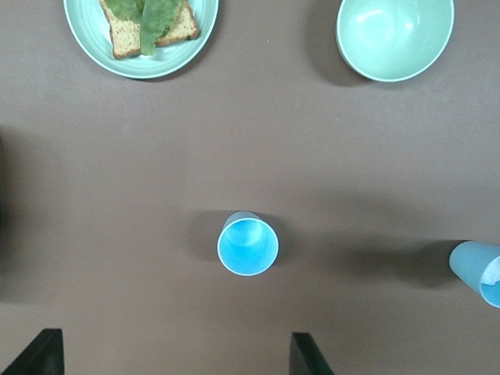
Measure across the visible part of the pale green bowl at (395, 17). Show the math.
Real size ≈ 13.1 cm
Edge pixels: (337, 23), (452, 23)
Size in pixels = 452 − 337 = 115 px
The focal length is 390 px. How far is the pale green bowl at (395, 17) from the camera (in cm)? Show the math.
Distance = focal length × real size ÷ size in pixels = 390 × 13.1 ÷ 115 = 44.4 cm
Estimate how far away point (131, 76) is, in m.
0.503
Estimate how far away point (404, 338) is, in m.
0.599
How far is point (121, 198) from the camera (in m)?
0.568
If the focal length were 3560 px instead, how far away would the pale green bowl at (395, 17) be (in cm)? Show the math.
Distance = focal length × real size ÷ size in pixels = 3560 × 13.1 ÷ 115 = 405.5 cm
